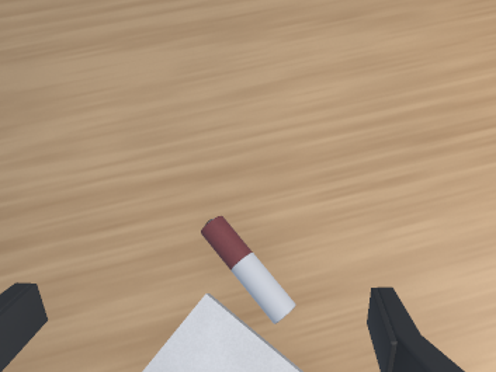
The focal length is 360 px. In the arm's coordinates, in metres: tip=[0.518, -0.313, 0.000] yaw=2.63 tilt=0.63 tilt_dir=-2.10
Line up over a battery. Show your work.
Battery: pixel (248, 268)
Spot straight below the gripper: (222, 300)
Error right in the image: about 0.011 m
Error up in the image: about 0.012 m
Image right, in the arm's axes = (cos(yaw), sin(yaw)) = (cos(2.63), sin(2.63)) = (-0.872, 0.490)
Image up, in the arm's axes = (-sin(yaw), cos(yaw)) = (-0.490, -0.872)
Move = error right * image right + error up * image up = 0.011 * (-0.872, 0.490) + 0.012 * (-0.490, -0.872) = (-0.015, -0.005) m
New position = tip + move = (0.518, -0.313) + (-0.015, -0.005) = (0.503, -0.318) m
Length of the move = sqrt((-0.015)^2 + (-0.005)^2) = 0.016 m
Lined up before the move (within 0.02 m)? 0.016 < 0.02, so yes
